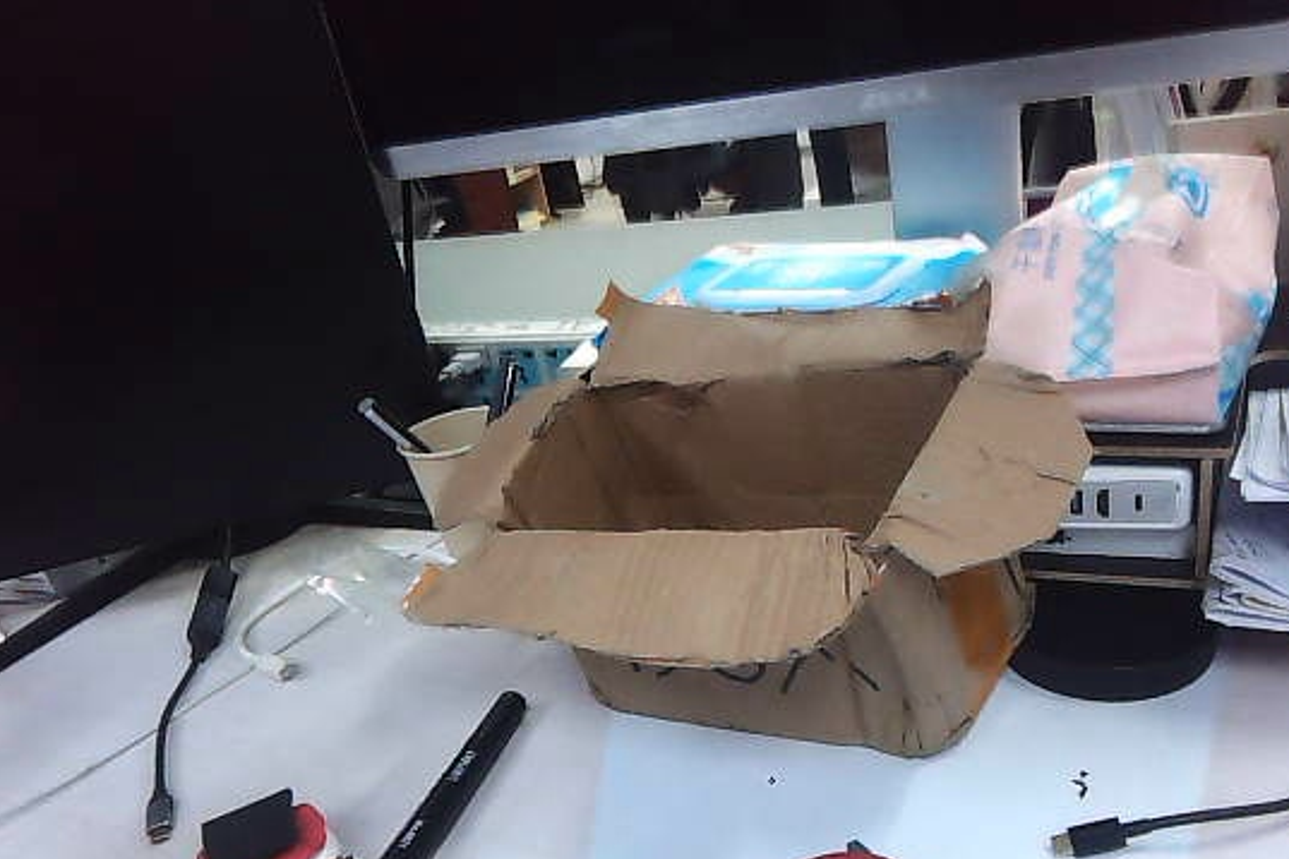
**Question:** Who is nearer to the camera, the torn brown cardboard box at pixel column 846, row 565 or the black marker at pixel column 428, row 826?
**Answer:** The torn brown cardboard box.

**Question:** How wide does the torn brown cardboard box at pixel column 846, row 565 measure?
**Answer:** 7.8 in.

